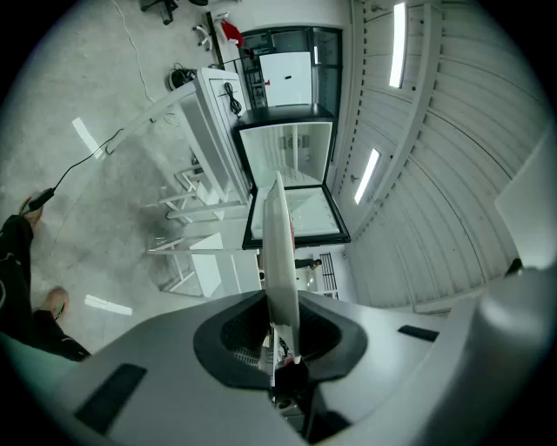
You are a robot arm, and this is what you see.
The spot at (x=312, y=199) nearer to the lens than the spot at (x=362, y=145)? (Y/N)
Y
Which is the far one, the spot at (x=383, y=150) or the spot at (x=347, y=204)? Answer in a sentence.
Depth comparison of the spot at (x=383, y=150) and the spot at (x=347, y=204): the farther is the spot at (x=347, y=204).
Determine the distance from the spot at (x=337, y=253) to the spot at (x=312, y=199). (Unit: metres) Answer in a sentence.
As the crow flies, the spot at (x=337, y=253) to the spot at (x=312, y=199) is 3.83 m.
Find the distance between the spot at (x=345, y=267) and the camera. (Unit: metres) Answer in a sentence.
Looking through the camera, the spot at (x=345, y=267) is about 3.72 m away.
